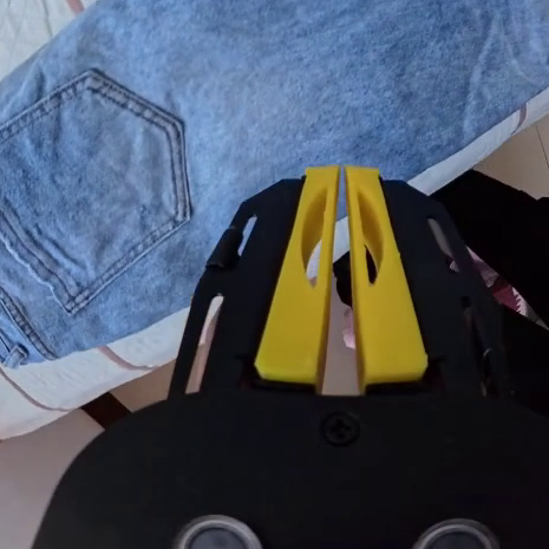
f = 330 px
Operator: Point column 417, row 92 closer than 400 millimeters to the lens? (Y/N)
Robot: Y
Operator: checking depth order, point column 281, row 351 or point column 126, row 257 nearer the camera?
Robot: Point column 281, row 351
Operator: How far would I have to move to get from point column 281, row 351 to point column 417, row 92 in a straight line? (in mm)
Robot: ~259 millimeters
Operator: If I'm looking through this camera, how far away is point column 261, row 327? (in mm)
Robot: ~78 millimeters
Operator: Which of point column 406, row 252 and point column 442, row 44 is the camera farther from?
Robot: Point column 442, row 44
Operator: how far is it point column 261, row 327 to point column 406, row 252
(in mm)
Robot: ~43 millimeters
